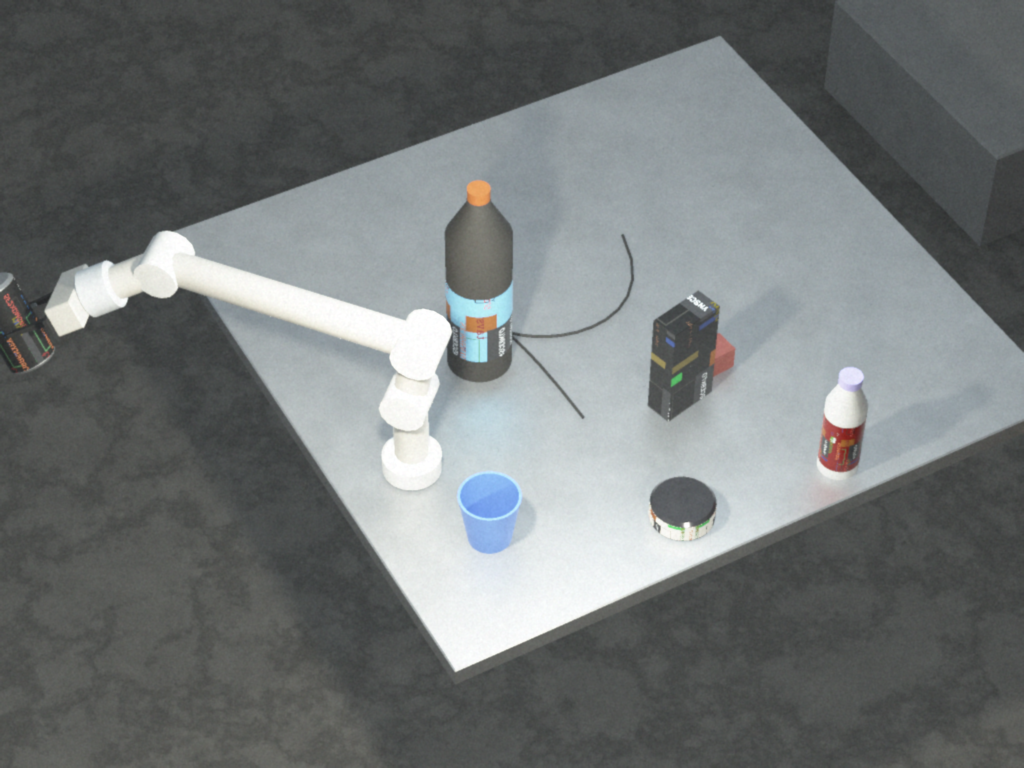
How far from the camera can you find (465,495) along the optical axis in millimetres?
3093

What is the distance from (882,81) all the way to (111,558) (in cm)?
167.8

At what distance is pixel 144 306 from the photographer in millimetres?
4349

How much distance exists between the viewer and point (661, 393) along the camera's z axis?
323.9 cm

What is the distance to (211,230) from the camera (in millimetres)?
3508

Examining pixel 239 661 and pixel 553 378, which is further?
pixel 239 661

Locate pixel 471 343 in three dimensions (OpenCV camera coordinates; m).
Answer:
(-0.053, -0.053, 3.257)

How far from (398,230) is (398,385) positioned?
49.7 cm

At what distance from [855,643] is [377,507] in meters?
1.02

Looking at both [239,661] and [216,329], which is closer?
[239,661]

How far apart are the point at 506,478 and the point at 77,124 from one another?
1886 mm

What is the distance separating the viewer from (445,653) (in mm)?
3003

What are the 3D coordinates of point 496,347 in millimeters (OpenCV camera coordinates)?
(-21, -48, 3270)

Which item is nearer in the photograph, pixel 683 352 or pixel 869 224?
pixel 683 352

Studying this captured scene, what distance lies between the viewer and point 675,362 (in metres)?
3.18

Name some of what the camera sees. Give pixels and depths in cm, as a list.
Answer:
- box [683, 355]: 318.8 cm

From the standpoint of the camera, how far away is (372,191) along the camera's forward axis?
3566mm

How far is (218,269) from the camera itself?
3127 millimetres
